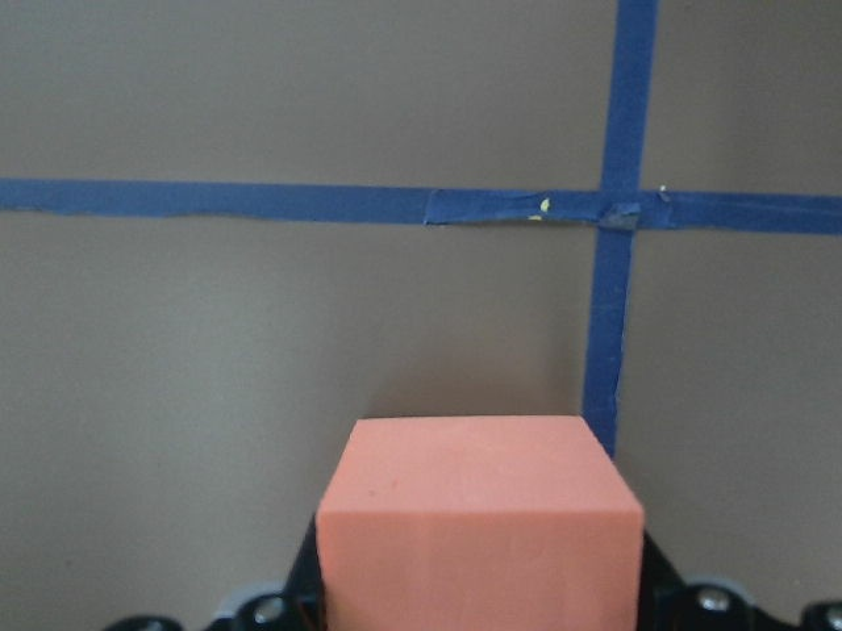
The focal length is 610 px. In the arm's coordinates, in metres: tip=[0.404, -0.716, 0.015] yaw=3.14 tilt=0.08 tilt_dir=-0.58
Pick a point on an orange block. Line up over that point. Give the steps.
Orange block: at (471, 522)
Spot straight below the gripper: (469, 514)
Offset right in the picture ≈ 0.001 m
Offset up in the picture ≈ 0.023 m
Picture right, in the arm's axes = (cos(yaw), sin(yaw)) = (cos(3.14), sin(3.14)) = (-1.000, 0.002)
Picture up, in the arm's axes = (-sin(yaw), cos(yaw)) = (-0.002, -1.000)
Move = offset right × picture right + offset up × picture up = 0.001 × (-1.000, 0.002) + 0.023 × (-0.002, -1.000) = (-0.001, -0.023) m
Target = tip + move = (0.404, -0.716) + (-0.001, -0.023) = (0.403, -0.739) m
Distance to move = √((-0.001)² + (-0.023)²) = 0.023 m
Already lined up (within 0.02 m)? 0.023 ≥ 0.02, so no
